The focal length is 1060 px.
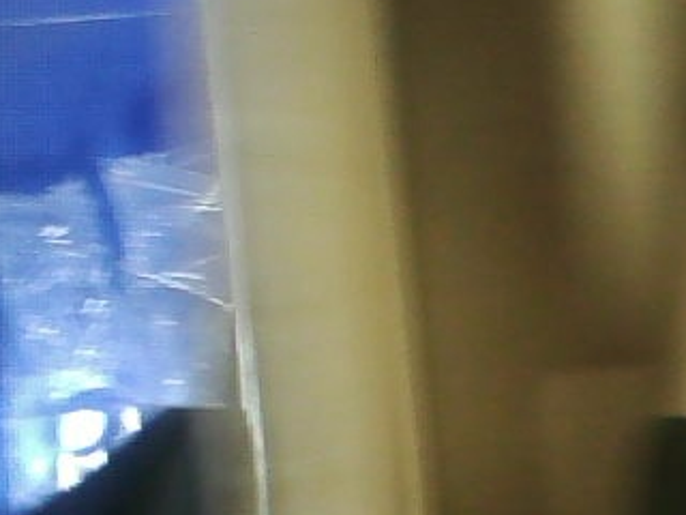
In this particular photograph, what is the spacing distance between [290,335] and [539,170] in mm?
208

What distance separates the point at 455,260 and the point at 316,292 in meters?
0.196

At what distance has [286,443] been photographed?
92mm

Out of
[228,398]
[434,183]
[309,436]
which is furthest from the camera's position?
[228,398]

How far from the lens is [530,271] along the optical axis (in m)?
0.293

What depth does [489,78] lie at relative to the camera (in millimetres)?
290

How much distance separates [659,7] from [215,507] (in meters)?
0.229

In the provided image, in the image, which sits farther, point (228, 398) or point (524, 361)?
point (228, 398)

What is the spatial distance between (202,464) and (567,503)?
19.3cm

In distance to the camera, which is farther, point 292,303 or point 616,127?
point 616,127

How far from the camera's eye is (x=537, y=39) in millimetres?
291

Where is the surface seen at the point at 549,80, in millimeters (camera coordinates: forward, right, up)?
(291, 58, 49)

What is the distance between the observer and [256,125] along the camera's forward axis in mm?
100

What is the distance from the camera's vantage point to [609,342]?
0.290m

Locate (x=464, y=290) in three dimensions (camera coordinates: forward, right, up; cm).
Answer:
(29.2, 3.4, -0.9)

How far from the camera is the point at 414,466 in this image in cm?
17.4

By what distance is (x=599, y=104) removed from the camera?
0.956ft

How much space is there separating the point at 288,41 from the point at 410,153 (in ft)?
0.592

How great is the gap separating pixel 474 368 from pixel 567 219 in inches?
1.93

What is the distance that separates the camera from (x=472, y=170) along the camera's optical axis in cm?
29.1

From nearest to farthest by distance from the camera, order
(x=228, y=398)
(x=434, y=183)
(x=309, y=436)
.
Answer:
(x=309, y=436) → (x=434, y=183) → (x=228, y=398)

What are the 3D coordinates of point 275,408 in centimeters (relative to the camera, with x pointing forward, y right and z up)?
(9.2, -0.6, -1.3)
